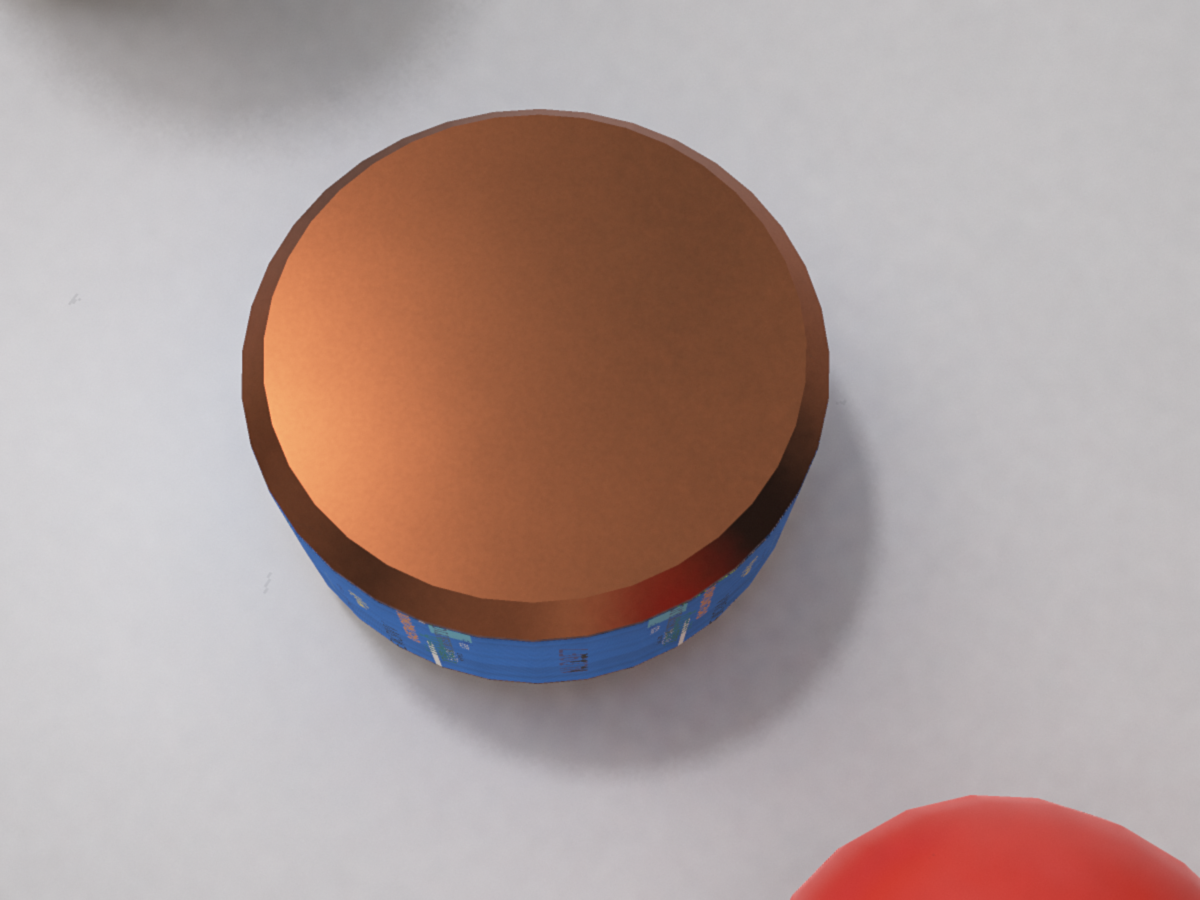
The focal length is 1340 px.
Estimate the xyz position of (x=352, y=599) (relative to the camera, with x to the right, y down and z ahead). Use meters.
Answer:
(-0.036, 0.022, 0.193)

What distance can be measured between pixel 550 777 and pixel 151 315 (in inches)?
4.10

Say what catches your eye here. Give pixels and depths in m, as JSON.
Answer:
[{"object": "can", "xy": [536, 391], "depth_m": 0.188}]

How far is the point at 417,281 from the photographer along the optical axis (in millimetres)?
194

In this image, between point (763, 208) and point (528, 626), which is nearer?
point (528, 626)

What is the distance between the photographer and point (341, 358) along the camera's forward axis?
189 millimetres

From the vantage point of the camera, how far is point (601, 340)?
0.191 m

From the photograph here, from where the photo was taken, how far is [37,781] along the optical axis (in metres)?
0.201

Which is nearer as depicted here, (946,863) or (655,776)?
(946,863)

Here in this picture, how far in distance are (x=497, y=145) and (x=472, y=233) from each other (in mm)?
16

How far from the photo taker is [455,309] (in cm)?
19.2

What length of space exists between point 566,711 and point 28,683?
0.083 meters

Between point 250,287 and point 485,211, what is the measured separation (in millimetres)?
56

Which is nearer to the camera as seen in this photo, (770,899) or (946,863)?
(946,863)

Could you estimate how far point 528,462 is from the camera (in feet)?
0.602

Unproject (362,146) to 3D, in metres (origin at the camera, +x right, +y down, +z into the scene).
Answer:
(-0.043, -0.055, 0.244)

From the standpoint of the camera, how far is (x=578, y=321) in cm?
19.2

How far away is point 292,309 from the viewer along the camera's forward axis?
19.2 centimetres
